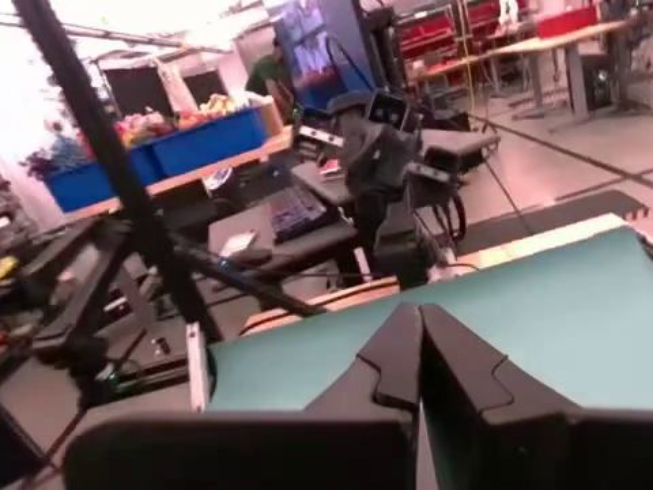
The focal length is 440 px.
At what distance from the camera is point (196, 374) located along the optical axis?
2.501 ft

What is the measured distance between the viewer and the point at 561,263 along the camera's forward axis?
0.795 meters

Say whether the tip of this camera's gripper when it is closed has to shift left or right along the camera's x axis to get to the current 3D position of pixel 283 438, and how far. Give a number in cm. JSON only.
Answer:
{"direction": "left", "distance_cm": 2.5}

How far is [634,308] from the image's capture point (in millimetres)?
620

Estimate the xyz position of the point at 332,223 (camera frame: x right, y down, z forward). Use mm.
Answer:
(18, -50, 1070)

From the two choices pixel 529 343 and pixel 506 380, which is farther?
pixel 529 343

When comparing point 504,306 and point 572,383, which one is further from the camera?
point 504,306

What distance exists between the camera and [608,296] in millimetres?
670

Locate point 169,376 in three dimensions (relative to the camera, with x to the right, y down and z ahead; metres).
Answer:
(-0.305, 0.258, 0.900)

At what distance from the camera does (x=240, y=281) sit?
2.929 ft

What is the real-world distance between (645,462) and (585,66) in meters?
5.005

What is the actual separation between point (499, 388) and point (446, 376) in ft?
0.045

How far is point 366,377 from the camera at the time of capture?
2.62 inches

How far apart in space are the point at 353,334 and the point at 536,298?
33.4cm

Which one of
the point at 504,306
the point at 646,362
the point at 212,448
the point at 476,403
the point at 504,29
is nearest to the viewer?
the point at 212,448

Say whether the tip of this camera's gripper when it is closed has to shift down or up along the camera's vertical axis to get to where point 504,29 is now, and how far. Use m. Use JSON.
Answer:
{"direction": "up", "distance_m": 2.163}

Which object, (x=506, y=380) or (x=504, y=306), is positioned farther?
(x=504, y=306)

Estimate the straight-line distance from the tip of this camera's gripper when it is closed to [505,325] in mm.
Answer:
656

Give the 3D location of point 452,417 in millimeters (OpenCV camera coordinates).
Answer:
(21, 29, 72)

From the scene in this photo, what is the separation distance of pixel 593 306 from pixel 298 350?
512 mm

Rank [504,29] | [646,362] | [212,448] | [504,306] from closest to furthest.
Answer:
[212,448]
[646,362]
[504,306]
[504,29]

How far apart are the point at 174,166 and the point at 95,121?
1.499 m

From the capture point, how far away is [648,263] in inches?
28.14

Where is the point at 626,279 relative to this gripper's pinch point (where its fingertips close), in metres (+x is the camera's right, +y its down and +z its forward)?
(0.487, 0.040, 0.588)

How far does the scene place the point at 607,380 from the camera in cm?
51.6

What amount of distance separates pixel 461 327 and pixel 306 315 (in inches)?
32.97

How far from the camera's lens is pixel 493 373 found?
0.066 metres
